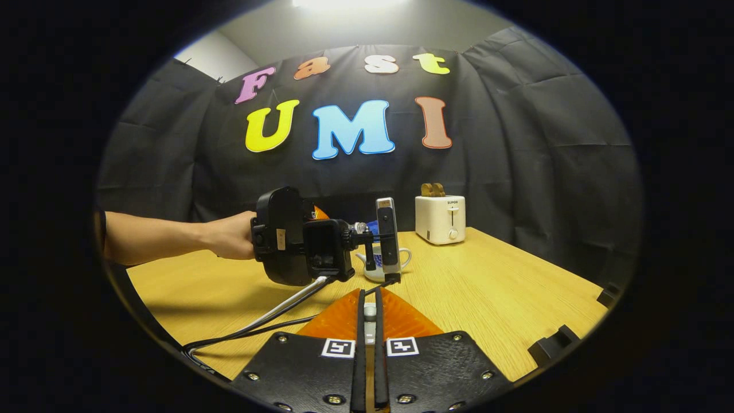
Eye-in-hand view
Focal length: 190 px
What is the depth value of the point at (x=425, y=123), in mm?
The point at (x=425, y=123) lies at roughly 710 millimeters from the camera.
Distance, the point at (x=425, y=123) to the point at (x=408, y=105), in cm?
distance from the point at (x=425, y=123) to the point at (x=408, y=105) is roughly 12.8 centimeters
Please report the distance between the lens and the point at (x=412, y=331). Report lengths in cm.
The point at (x=412, y=331) sits 7.7 centimeters from the camera.
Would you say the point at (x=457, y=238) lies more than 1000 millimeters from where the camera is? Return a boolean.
false
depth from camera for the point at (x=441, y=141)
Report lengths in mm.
Relative to the camera, the point at (x=441, y=141) sits at a depth of 719 millimeters.
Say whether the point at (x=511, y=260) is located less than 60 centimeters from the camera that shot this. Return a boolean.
true
